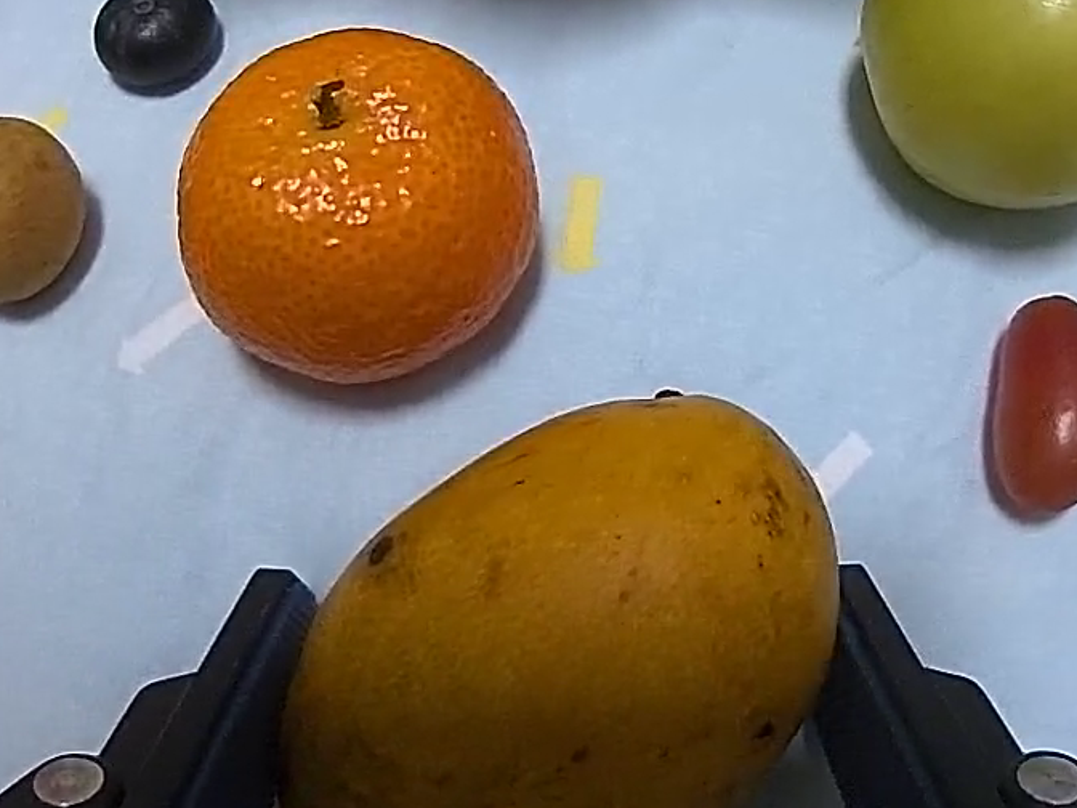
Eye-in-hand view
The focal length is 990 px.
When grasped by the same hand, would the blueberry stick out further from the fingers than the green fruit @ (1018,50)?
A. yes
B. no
B
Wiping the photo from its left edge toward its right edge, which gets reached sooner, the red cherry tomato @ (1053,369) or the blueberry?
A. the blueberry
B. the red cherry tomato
A
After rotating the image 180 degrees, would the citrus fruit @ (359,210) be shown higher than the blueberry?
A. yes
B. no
A
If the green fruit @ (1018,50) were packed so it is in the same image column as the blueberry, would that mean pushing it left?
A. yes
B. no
A
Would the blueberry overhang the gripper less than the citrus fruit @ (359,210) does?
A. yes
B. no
A
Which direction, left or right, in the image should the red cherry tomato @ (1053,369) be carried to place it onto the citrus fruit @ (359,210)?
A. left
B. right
A
